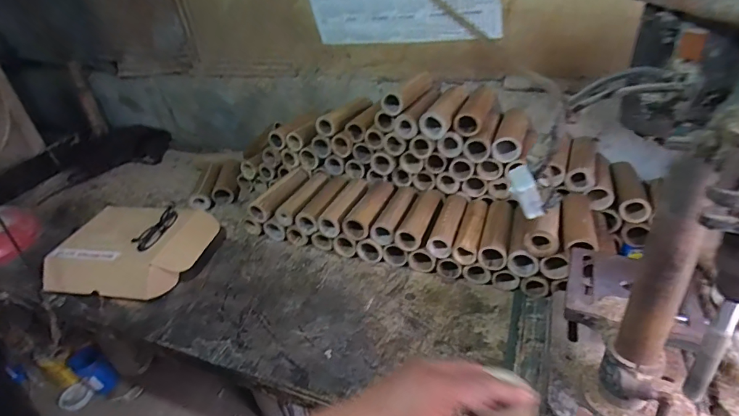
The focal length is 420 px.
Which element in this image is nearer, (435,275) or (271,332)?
(271,332)

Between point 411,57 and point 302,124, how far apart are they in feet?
1.128

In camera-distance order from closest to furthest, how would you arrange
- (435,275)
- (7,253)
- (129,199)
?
(435,275) < (7,253) < (129,199)

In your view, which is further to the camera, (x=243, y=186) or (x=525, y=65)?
(x=243, y=186)

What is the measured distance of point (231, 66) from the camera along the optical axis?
1.265m

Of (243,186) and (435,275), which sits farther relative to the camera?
(243,186)

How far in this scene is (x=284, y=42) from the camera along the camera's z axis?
46.09 inches

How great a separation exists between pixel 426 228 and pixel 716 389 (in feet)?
1.621

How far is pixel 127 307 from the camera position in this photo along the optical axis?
845 mm

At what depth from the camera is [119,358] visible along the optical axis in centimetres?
130.5

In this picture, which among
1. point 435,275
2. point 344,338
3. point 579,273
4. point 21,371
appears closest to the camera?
point 579,273

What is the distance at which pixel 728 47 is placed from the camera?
0.276 metres

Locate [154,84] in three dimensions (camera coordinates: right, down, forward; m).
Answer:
(-0.723, -0.416, 1.396)

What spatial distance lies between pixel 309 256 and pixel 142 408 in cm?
83.3

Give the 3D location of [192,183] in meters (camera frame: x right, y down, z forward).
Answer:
(-0.536, -0.076, 1.255)

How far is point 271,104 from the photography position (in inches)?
48.47

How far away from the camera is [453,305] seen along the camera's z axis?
77.6 cm

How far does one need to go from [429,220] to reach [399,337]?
10.19 inches

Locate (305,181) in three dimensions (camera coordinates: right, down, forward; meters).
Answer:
(-0.159, -0.065, 1.034)

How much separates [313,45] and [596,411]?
1.026 m

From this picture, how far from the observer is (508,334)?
71.1 cm

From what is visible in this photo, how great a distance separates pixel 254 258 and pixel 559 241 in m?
0.641

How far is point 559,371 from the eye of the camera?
23.28 inches
